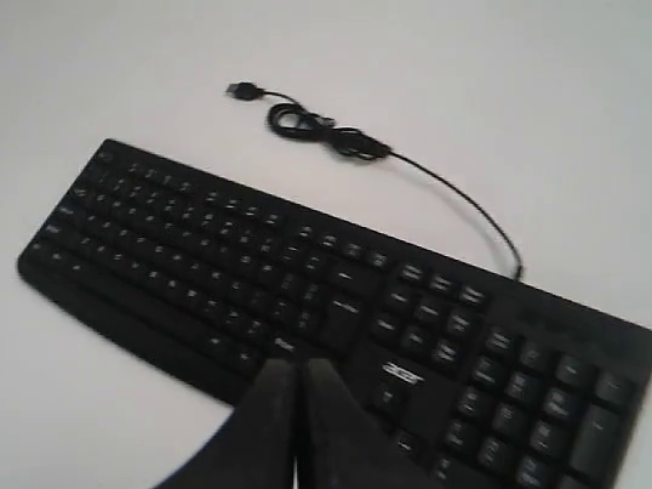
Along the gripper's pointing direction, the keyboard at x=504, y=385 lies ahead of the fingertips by 0.178 m.
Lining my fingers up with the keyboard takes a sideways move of 0.115 m to the right.
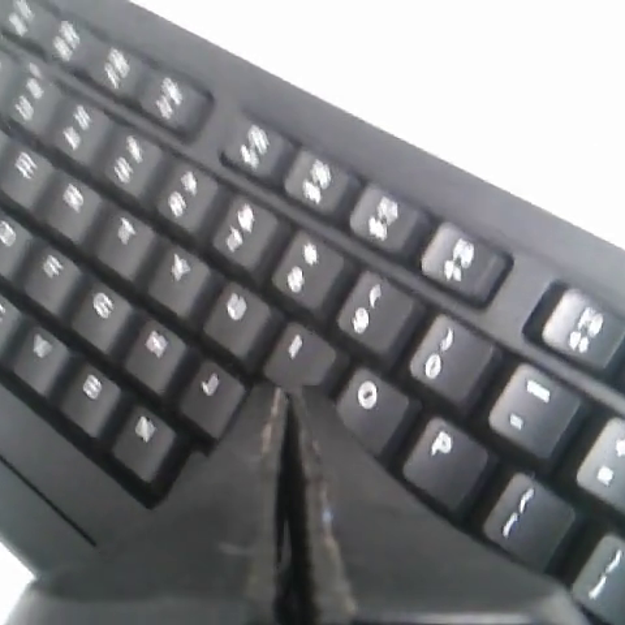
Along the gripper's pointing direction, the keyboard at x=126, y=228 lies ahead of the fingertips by 0.065 m.
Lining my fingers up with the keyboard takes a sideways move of 0.042 m to the left.
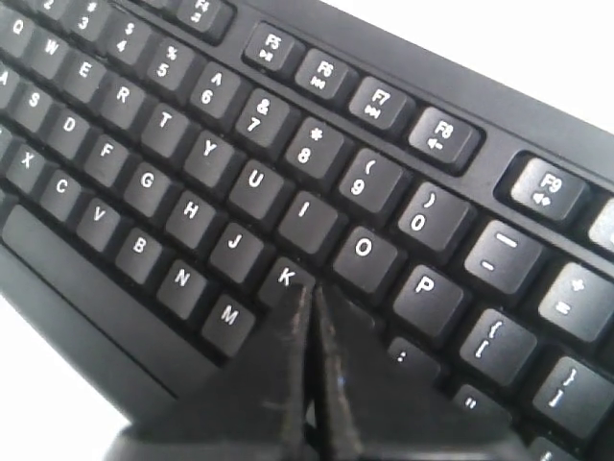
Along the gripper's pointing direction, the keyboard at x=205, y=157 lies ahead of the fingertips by 0.043 m.
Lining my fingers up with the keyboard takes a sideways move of 0.032 m to the left.
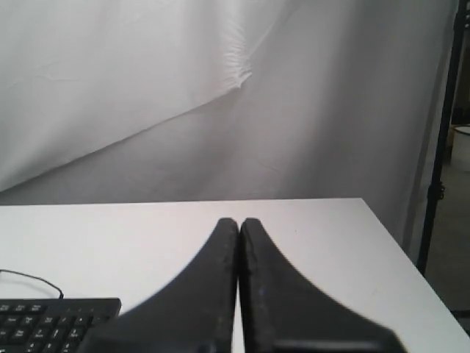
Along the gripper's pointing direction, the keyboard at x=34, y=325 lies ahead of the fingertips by 0.227 m.
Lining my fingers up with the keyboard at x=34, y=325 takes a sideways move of 0.227 m to the left.
